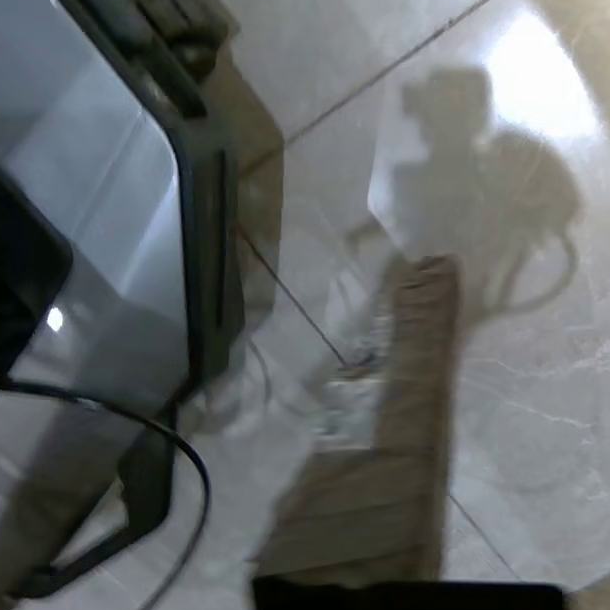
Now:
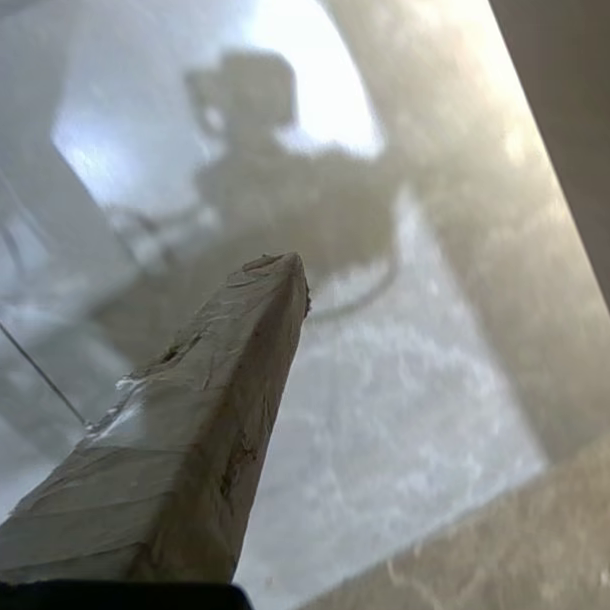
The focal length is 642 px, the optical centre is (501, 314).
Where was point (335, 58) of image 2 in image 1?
[584, 102]
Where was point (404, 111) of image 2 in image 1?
out of view
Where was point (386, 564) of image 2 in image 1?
out of view
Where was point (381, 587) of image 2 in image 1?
out of view
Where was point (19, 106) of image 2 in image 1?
[344, 182]
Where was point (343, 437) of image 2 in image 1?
[606, 440]
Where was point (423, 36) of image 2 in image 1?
out of view
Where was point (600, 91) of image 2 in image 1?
out of view
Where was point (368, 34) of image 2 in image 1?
out of view
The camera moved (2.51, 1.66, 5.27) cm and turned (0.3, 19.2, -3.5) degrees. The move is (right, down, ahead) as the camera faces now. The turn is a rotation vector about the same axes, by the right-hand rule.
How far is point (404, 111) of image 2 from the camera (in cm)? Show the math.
Match in image 1: out of view, so can't triangulate
Depth ~ 51.6 cm
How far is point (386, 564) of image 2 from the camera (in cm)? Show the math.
Match in image 1: out of view, so can't triangulate
Depth ~ 63.4 cm
